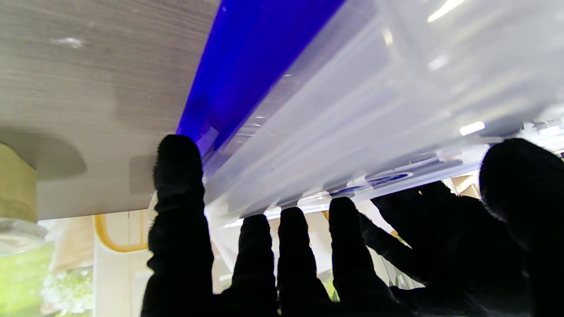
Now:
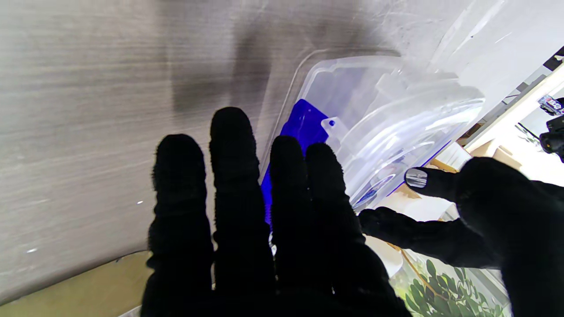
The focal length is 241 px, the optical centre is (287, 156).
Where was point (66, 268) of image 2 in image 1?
out of view
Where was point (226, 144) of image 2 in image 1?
moved
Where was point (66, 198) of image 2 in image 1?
out of view
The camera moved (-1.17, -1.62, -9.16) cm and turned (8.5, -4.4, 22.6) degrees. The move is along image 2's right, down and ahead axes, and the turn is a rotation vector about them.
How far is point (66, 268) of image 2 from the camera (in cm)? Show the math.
Same point in image 1: out of view, so can't triangulate
Estimated depth ≈ 19.1 cm
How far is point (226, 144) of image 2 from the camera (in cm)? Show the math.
Same point in image 1: it moved, so can't triangulate
Estimated depth ≈ 9.2 cm
